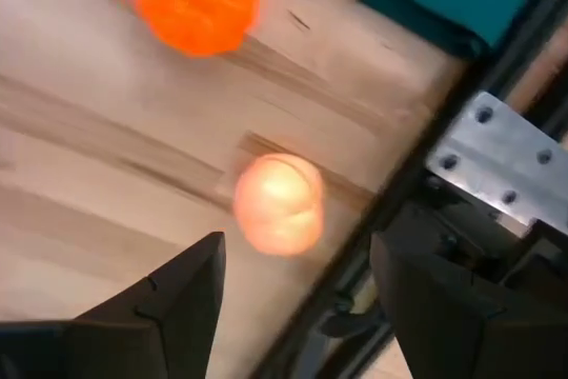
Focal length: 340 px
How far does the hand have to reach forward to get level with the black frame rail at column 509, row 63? ~9.6 cm.
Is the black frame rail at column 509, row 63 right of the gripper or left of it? Right.
